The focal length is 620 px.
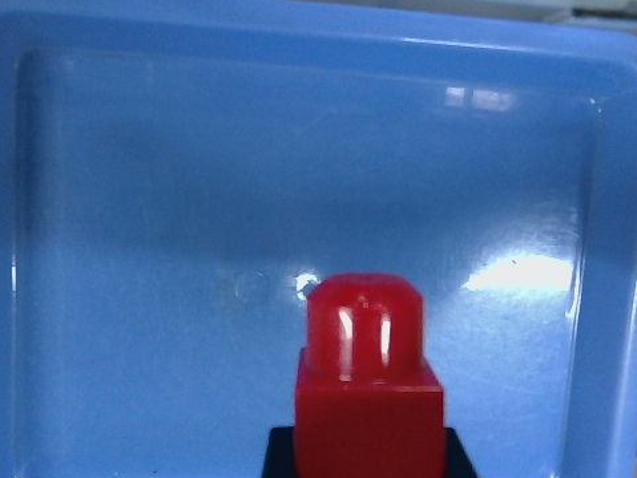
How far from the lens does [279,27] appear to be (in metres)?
0.239

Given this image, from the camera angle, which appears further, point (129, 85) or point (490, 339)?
point (490, 339)

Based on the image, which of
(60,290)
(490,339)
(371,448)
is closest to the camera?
(371,448)

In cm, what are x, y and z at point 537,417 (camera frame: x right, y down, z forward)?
(10.2, 8.3, 28.5)

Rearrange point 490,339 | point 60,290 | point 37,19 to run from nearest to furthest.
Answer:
point 37,19 < point 60,290 < point 490,339

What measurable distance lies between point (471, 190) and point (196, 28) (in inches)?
5.22

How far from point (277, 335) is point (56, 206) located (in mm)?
105

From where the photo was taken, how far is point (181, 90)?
0.249m

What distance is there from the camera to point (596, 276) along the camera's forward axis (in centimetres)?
27.9

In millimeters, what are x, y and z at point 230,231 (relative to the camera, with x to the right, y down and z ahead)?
(-37, -3, 259)

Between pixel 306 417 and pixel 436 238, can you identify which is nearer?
pixel 306 417

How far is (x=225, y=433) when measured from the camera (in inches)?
10.67

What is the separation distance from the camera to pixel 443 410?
0.127 metres

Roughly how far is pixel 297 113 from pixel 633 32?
14.1cm

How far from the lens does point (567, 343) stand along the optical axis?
28.2 centimetres

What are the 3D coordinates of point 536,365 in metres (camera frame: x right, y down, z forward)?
(0.100, 0.058, 0.282)

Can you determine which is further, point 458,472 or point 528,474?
point 528,474

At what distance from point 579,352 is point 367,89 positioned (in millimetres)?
155

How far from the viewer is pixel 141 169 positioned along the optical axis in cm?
25.2

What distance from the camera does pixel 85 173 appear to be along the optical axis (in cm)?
25.0

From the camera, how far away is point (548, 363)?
11.12 inches

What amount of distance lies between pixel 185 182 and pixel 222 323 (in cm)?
6.2

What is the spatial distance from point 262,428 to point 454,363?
3.56 inches
